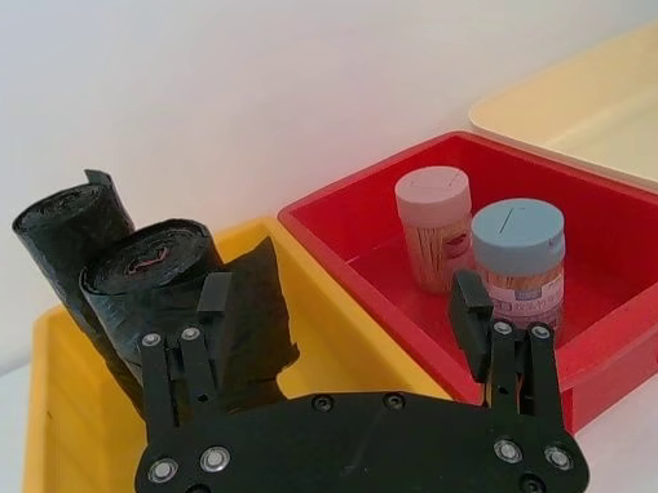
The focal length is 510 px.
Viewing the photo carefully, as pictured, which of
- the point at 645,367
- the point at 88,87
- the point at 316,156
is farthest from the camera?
the point at 316,156

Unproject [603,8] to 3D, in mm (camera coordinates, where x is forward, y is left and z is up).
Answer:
(592, -327, 285)

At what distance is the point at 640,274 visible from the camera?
1.089 feet

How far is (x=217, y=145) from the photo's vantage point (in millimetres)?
418

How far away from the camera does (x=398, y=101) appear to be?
500 millimetres

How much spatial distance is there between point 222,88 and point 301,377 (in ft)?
0.77

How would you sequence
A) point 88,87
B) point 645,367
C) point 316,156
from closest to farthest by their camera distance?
point 645,367 < point 88,87 < point 316,156

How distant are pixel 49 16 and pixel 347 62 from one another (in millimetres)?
236

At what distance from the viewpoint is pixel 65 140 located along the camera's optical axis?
0.36 m

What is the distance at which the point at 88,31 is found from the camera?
1.133 ft

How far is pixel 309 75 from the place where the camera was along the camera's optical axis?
44.1cm

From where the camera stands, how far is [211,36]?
388 mm

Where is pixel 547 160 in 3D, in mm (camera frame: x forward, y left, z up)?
(387, -168, 66)

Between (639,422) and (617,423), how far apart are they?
0.01m

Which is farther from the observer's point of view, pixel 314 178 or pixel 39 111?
pixel 314 178

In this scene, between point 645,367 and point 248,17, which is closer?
point 645,367

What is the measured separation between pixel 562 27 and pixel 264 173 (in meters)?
0.41

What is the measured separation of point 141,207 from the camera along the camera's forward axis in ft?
1.32

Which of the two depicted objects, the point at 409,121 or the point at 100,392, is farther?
the point at 409,121

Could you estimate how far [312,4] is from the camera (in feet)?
1.38

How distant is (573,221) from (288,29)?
0.890 feet

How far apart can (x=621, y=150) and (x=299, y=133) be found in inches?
13.98

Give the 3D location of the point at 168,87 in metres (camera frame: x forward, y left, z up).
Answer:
(0.384, 0.121, 0.121)
